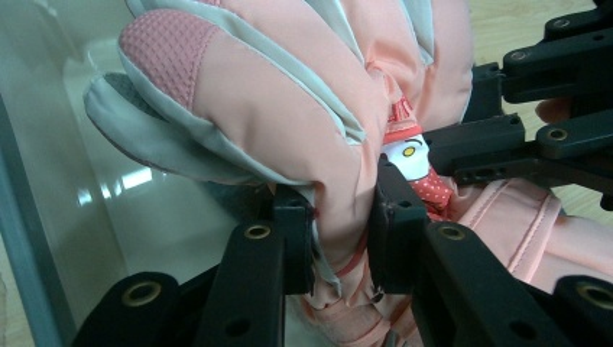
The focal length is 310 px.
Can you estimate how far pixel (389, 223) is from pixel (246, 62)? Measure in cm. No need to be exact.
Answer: ~5 cm
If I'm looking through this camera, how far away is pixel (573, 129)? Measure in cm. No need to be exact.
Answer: 9 cm from the camera.
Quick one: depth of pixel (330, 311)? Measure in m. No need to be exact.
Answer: Its depth is about 0.09 m.
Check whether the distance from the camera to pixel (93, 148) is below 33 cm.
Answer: Yep
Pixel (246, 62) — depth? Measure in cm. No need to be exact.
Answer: Close to 7 cm.
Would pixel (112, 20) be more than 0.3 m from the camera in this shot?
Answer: Nope
